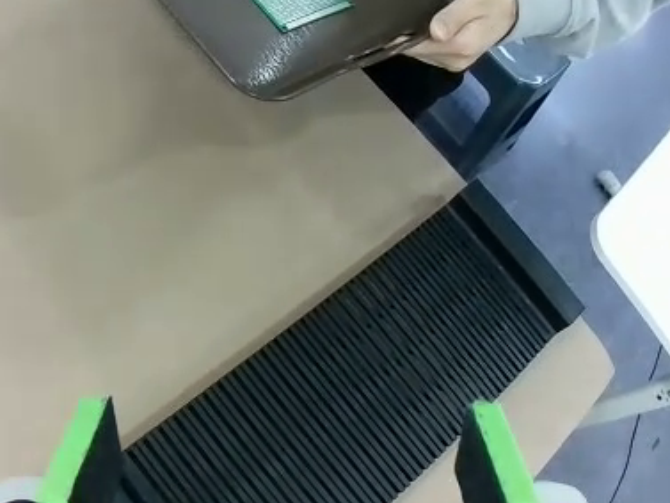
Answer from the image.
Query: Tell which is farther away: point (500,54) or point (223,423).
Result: point (500,54)
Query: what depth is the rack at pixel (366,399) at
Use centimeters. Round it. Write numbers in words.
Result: fifty-six centimetres
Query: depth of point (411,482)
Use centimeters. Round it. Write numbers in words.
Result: fifty-four centimetres
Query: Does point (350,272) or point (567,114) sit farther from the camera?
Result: point (567,114)
